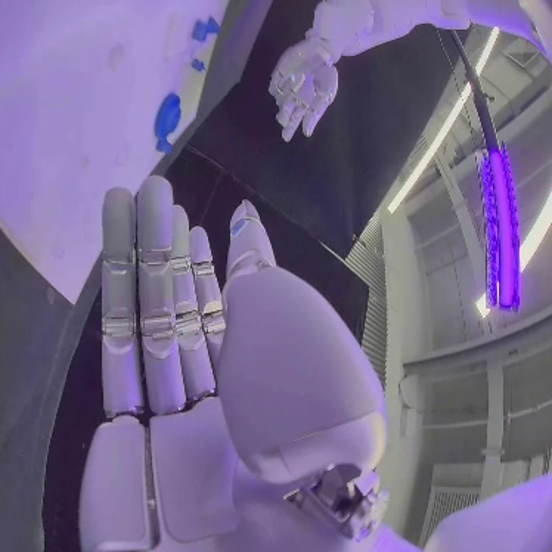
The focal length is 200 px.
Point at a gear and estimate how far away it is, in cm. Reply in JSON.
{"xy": [168, 117], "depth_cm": 24.1}
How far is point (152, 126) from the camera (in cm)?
23.5
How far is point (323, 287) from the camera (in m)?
1.125
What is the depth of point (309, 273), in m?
1.110
